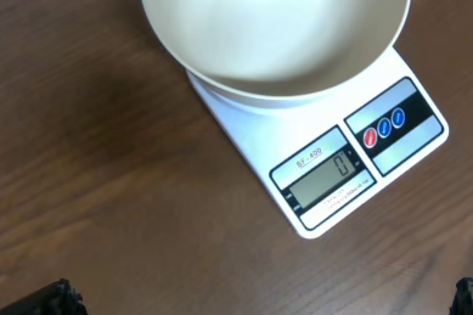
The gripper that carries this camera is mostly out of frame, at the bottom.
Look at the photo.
Estimate the straight-line distance from the gripper tips to the scale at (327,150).
22.2 centimetres
